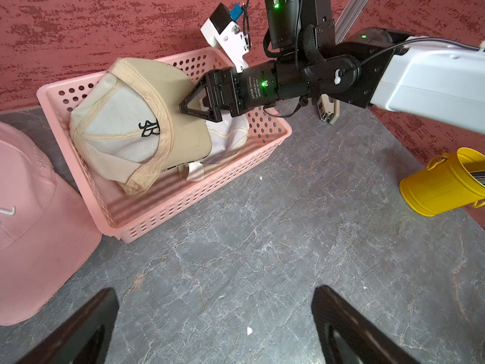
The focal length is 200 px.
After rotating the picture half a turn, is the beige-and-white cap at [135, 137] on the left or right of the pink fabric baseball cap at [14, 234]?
left

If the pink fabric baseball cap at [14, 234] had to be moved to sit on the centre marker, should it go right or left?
right

